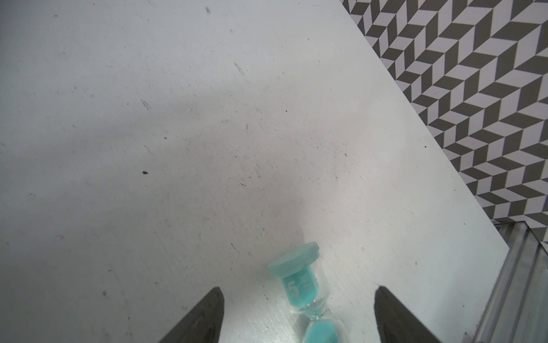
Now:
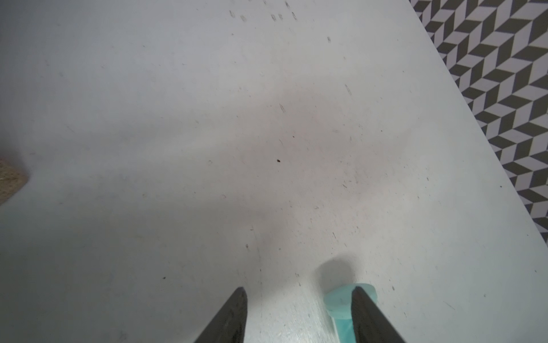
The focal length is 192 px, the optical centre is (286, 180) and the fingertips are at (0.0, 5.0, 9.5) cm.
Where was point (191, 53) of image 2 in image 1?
out of view
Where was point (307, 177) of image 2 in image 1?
[190, 184]
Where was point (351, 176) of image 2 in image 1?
[251, 170]
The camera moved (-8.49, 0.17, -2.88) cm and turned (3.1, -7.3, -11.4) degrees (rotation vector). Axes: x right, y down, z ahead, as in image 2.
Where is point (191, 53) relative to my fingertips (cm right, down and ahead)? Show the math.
Match in image 1: out of view, so can't triangulate
Estimated depth ≈ 20.7 cm
Right of the camera ≈ -10.3 cm
Down from the camera ≈ -12.8 cm
Offset = (right, down, depth) − fingertips = (-10.3, -12.8, 20.7) − (0.0, 5.0, 9.5) = (-10.3, -17.8, 11.2) cm
Between the fingers? no
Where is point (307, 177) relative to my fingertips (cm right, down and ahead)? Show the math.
Match in image 1: (190, 184)
Lens distortion: small
Without the rotation = (190, 184) rotated by (-3.1, 7.3, 11.4) degrees = (219, 178)
Shift in x = 219 − 307 = -88 px
Pixels from centre = 219 − 286 = -67 px
Depth = (focal length × move right − pixels from centre × move ahead) ÷ shift = (192 × (-8.49) − (-67) × (-2.88)) ÷ (-88) = (-1630.08 − 192.96) ÷ (-88) = -1823.04 ÷ (-88) = 20.7 cm
Right of the camera = (x − centre x) × depth ÷ focal length = (307 − 286) × 20.7 ÷ 192 = 2.3 cm
Down from the camera = (y − centre y) × depth ÷ focal length = (177 − 180) × 20.7 ÷ 192 = -0.3 cm
Offset = (right, down, depth) − fingertips = (2.3, -0.3, 20.7) − (0.0, 5.0, 9.5) = (2.3, -5.3, 11.2) cm
Between the fingers? no
